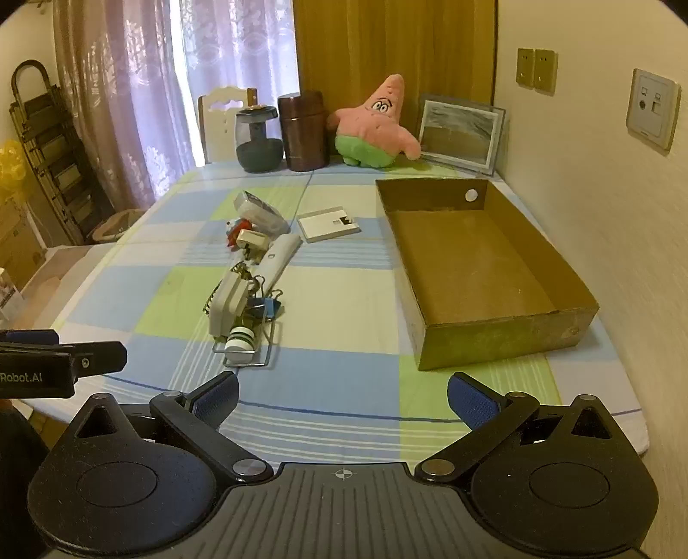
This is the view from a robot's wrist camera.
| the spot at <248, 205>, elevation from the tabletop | 2.4in |
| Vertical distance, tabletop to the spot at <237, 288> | 1.8in |
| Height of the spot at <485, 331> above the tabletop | 2.1in |
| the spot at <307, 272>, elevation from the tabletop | 0.0in |
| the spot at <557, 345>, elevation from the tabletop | 0.6in |
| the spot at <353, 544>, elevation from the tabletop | 8.6in |
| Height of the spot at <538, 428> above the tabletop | 7.5in |
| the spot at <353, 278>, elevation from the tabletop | 0.0in |
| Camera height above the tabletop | 10.6in |
